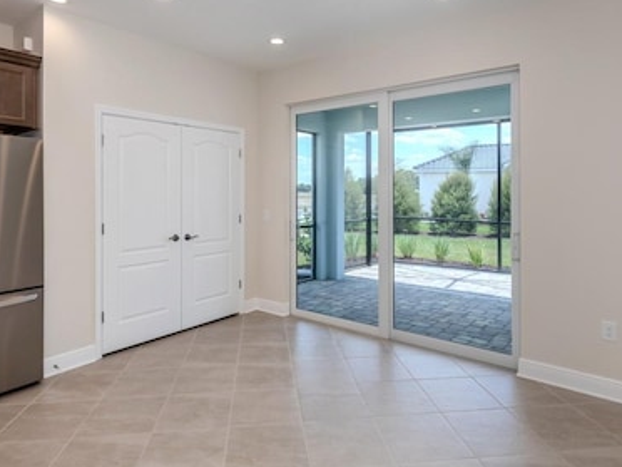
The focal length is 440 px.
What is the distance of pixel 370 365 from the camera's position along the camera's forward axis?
12.0 ft

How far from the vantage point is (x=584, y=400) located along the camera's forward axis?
301 centimetres

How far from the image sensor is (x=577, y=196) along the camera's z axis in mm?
3064

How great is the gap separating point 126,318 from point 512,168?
354 centimetres

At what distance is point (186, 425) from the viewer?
275 cm

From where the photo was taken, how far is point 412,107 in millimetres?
4081

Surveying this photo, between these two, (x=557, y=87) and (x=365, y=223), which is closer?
(x=557, y=87)

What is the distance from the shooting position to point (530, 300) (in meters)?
3.33

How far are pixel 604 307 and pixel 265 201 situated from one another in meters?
3.47

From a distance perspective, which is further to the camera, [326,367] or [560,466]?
[326,367]

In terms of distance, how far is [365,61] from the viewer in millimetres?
4149

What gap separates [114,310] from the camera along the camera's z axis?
3933mm

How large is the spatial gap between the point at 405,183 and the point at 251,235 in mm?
1961

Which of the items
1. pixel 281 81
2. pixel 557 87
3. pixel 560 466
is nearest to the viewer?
pixel 560 466

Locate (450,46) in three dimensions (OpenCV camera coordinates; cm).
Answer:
(117, -159, 357)

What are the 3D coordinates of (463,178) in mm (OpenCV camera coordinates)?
(1374, -514, 3897)

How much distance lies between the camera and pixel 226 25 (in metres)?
3.62

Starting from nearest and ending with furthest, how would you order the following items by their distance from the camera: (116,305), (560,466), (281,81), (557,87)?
(560,466) < (557,87) < (116,305) < (281,81)

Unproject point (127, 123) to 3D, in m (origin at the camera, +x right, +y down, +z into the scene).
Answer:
(-1.64, -1.00, 3.88)

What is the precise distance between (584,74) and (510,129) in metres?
0.65

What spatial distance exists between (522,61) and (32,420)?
4.17 metres

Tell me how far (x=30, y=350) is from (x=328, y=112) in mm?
3433

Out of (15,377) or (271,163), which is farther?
(271,163)
